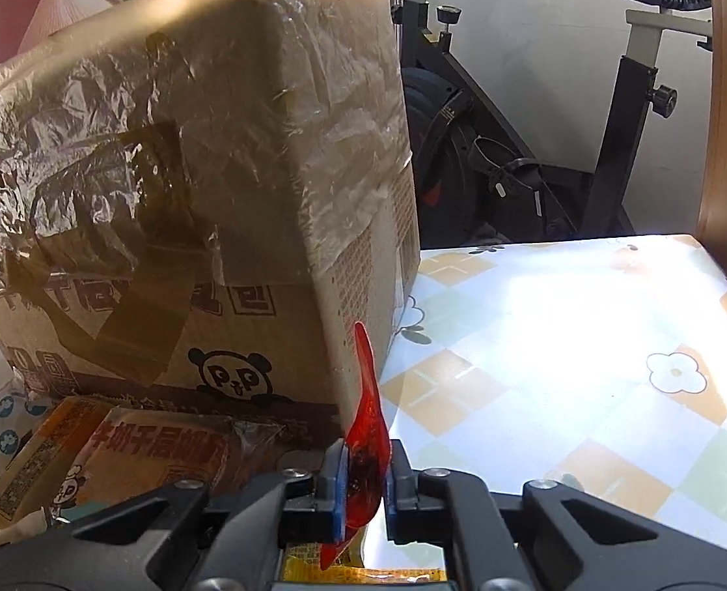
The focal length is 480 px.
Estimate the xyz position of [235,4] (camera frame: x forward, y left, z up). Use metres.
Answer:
(0.134, 0.041, 0.095)

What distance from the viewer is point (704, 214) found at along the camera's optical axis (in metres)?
0.378

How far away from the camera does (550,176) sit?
889mm

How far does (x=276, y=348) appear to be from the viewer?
208 millimetres

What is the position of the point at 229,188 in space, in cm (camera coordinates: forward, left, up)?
(17.0, 4.9, 3.9)

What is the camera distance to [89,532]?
66 mm

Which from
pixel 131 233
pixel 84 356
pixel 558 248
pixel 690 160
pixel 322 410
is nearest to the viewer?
pixel 131 233

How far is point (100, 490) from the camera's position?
0.184 meters

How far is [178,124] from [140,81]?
0.023m

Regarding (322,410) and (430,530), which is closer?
(430,530)

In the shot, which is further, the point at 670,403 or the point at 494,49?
the point at 494,49

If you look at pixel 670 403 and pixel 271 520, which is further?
pixel 670 403

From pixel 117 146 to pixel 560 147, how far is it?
46.40 inches

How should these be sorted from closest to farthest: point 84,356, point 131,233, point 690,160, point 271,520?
point 271,520 → point 131,233 → point 84,356 → point 690,160

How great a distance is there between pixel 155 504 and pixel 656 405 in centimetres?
24.8

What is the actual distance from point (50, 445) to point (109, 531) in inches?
8.42

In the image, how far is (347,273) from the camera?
216 millimetres

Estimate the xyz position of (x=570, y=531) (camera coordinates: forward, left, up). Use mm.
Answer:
(66, -33, -37)

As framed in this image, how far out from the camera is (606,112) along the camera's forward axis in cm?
96.4

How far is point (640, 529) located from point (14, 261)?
0.987 feet

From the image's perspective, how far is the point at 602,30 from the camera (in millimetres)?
871

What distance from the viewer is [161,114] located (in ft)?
0.522

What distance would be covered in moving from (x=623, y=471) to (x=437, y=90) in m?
1.016
